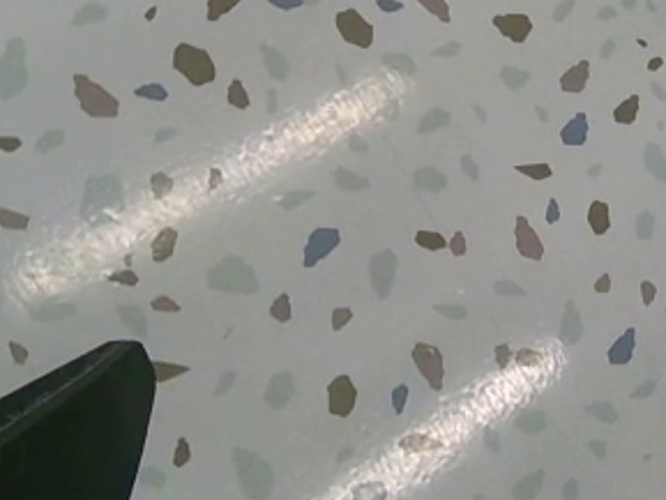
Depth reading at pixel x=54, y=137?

~35.0 cm

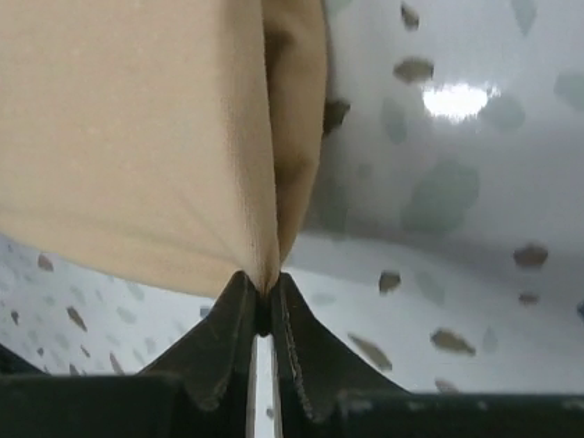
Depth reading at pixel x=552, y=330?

~14.1 cm

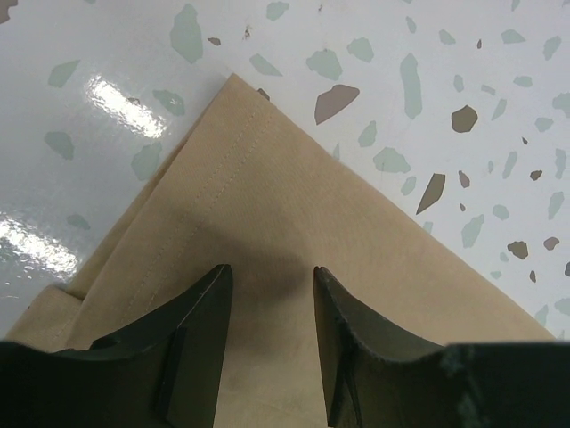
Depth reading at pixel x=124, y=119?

~13.7 cm

